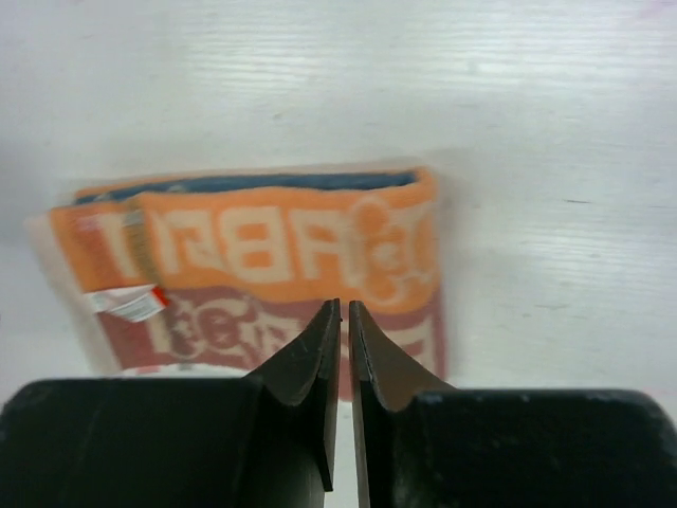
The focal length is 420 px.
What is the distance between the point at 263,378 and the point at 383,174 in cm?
15.7

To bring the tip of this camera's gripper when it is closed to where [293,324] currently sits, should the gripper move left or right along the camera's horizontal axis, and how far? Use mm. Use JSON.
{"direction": "left", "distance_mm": 29}

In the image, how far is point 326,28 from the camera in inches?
7.86

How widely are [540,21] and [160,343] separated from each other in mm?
277

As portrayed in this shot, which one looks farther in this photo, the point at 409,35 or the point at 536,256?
the point at 536,256

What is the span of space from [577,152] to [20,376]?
45.2cm

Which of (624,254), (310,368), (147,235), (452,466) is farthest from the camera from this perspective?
(147,235)

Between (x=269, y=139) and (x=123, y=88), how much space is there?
0.306ft

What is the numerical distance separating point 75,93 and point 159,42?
0.222 feet

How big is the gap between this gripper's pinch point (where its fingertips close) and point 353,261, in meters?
0.061

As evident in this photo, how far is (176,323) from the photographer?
10.41 inches

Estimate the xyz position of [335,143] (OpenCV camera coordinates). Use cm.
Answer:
(-0.6, -6.1, 21.8)

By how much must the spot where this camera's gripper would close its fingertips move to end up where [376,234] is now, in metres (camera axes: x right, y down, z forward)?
(0.015, -0.030, 0.049)

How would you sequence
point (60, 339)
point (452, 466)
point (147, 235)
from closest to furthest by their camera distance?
point (452, 466) < point (147, 235) < point (60, 339)

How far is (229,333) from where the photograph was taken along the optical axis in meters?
0.261

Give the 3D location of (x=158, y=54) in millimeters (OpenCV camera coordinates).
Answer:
(-103, -113, 225)

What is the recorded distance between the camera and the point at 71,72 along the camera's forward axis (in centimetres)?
24.2

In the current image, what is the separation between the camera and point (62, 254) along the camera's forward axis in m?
0.249

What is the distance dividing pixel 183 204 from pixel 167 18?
98 millimetres

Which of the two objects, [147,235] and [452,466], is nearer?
[452,466]

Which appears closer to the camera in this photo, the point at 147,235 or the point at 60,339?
the point at 147,235

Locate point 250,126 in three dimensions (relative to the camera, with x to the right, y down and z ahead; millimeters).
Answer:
(-53, -73, 227)

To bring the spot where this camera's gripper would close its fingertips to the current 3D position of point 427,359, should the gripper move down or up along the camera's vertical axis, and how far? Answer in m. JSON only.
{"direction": "down", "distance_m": 0.038}

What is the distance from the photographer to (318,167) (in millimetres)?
226

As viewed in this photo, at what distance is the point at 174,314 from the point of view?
261 mm

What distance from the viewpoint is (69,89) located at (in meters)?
0.246

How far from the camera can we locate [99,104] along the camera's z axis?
244mm
